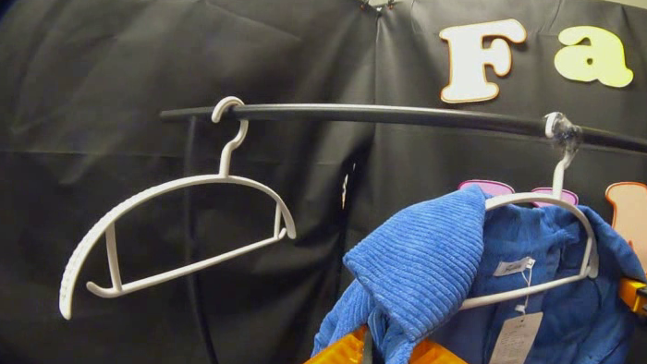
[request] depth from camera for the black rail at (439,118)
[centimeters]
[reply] Around 22.8 cm
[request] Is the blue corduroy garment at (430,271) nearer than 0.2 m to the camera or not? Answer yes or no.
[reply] Yes
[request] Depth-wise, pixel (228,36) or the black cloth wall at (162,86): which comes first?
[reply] The black cloth wall at (162,86)
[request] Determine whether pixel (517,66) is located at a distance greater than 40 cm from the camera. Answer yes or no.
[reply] Yes
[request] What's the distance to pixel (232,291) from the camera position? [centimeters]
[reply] Around 64.5 cm
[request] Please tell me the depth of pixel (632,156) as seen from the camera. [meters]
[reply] Around 0.389 m
